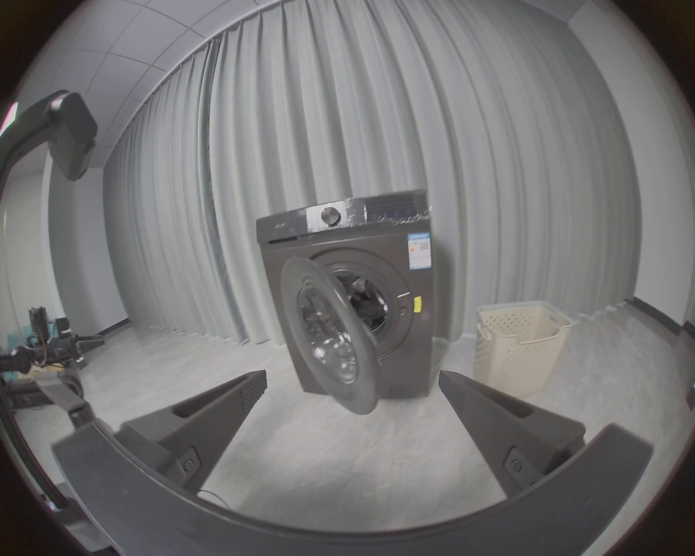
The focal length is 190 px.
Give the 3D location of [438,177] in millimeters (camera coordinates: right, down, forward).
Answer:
(468, -514, 842)

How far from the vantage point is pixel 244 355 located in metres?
1.223

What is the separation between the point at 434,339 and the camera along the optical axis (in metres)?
1.118

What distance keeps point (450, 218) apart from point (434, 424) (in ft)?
3.102

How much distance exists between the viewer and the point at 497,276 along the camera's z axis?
0.876 m

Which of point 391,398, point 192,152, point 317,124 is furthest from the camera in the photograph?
point 192,152

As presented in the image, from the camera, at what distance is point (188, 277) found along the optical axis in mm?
1324

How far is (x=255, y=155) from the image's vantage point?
3.155 ft

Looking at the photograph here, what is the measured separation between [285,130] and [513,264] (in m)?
1.527

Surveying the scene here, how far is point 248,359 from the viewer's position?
1163 millimetres

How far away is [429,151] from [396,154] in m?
0.178

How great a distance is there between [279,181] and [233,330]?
1.131 meters

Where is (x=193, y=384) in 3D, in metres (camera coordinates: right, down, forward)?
(-1.002, 0.694, 0.900)

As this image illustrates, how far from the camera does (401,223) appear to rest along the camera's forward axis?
1.741 feet

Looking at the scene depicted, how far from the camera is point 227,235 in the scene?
1126 millimetres

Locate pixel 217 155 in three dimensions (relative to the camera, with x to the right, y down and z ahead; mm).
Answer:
(-887, -830, 977)

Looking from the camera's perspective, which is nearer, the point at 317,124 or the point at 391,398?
the point at 391,398

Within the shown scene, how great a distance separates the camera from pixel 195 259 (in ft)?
4.091

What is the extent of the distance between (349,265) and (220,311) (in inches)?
54.24

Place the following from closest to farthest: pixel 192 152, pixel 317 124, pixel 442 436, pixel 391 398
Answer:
pixel 442 436 < pixel 391 398 < pixel 317 124 < pixel 192 152

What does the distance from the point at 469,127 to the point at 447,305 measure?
100.1 centimetres

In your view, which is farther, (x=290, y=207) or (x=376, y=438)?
(x=290, y=207)

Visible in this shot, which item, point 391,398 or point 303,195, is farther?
point 303,195
